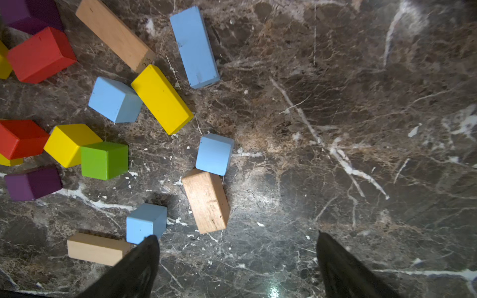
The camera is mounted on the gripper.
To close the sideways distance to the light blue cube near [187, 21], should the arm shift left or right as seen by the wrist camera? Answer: left
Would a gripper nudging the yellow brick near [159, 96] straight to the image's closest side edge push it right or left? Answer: left
